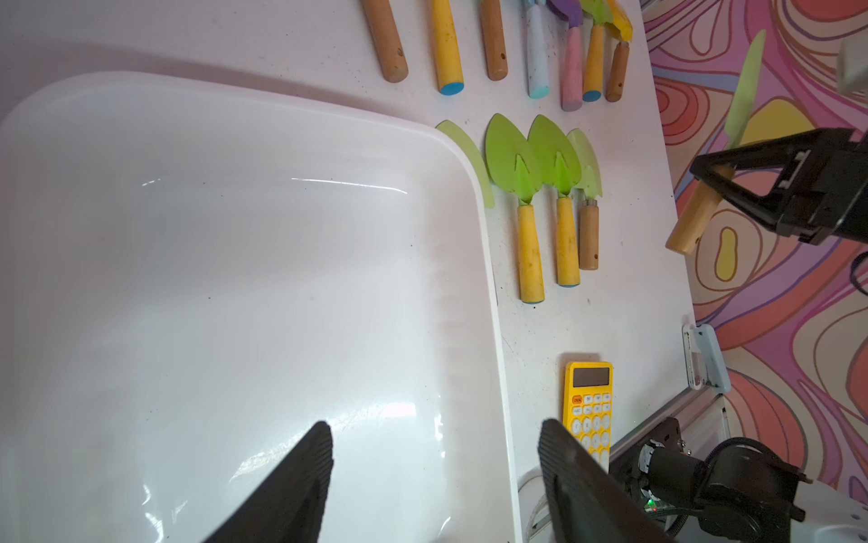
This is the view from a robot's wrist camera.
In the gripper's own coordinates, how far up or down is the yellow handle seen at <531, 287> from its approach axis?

The gripper should go 7.7 centimetres down.

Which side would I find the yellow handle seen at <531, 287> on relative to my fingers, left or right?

Right.

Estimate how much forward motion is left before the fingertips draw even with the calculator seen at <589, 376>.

20.8 centimetres ahead.

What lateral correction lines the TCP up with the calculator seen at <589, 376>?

18.6 centimetres right, approximately.

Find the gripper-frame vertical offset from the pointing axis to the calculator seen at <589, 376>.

Move the gripper 18.6 centimetres down.

